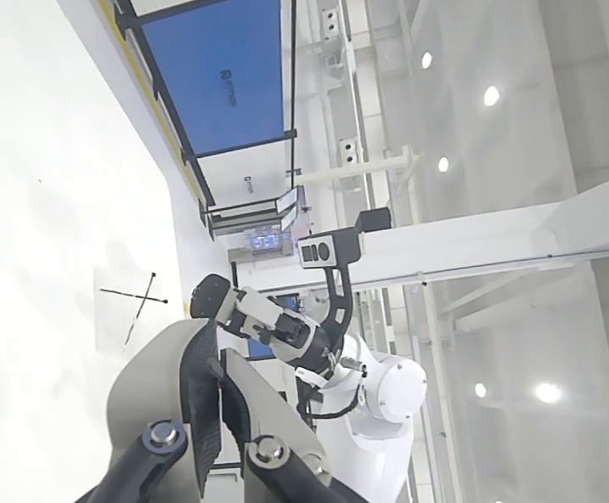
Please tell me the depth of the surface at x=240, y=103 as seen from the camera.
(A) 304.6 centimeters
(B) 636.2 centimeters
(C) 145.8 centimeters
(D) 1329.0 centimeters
A
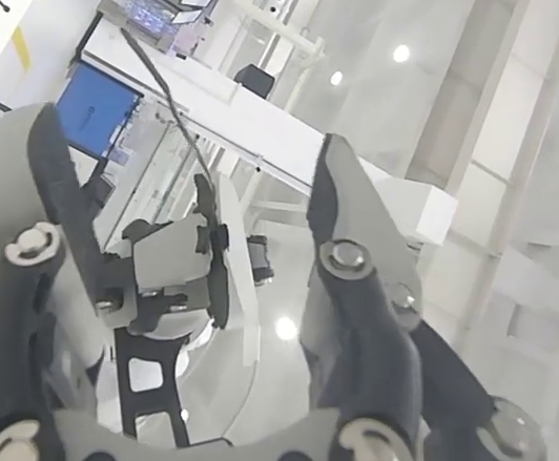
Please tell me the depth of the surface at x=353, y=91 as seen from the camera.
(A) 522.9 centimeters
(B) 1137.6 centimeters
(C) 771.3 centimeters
A
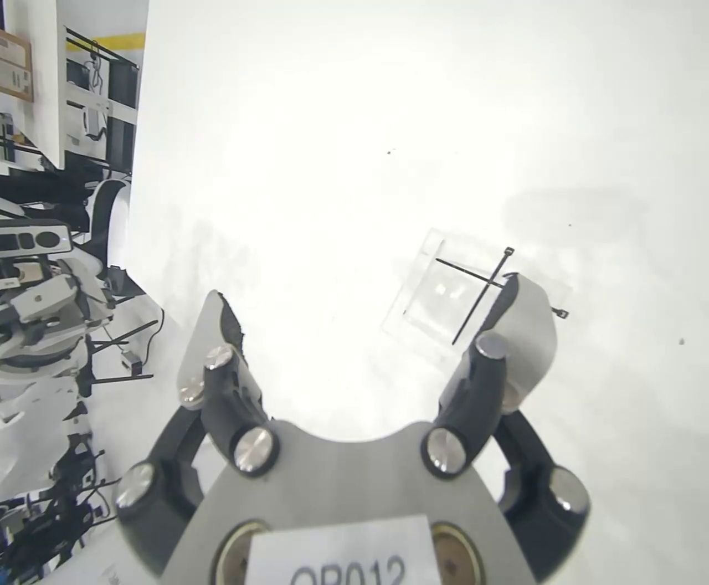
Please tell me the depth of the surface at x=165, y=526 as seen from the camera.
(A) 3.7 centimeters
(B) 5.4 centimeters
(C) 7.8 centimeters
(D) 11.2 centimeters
B
